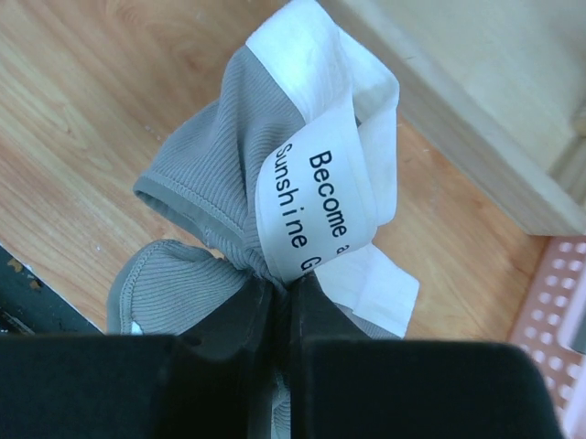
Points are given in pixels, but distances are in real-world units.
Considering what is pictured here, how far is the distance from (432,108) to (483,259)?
0.132m

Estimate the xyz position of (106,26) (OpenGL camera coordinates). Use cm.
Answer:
(-12.4, 12.9, -26.3)

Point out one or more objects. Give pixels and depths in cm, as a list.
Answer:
- white lettered waistband (322,202): 11.1 cm
- grey-beige underwear (222,175): 12.8 cm

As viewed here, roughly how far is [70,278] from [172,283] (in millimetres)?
172

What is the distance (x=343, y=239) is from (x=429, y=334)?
0.749 ft

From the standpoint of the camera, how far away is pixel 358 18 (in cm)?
24.6

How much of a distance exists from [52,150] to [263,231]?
8.25 inches

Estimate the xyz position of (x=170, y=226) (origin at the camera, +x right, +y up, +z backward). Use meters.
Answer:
(-0.083, -0.005, -0.270)

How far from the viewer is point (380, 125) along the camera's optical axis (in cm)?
13.0

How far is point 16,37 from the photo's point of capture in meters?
0.253

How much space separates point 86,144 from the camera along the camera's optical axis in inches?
10.25

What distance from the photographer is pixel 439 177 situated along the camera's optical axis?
308mm

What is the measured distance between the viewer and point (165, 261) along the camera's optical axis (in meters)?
0.127

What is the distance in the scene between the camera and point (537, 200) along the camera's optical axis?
27.4 centimetres

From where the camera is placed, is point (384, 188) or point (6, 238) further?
point (6, 238)

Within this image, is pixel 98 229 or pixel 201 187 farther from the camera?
pixel 98 229

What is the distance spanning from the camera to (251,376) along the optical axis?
60mm

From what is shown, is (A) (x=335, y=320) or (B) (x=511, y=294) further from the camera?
(B) (x=511, y=294)
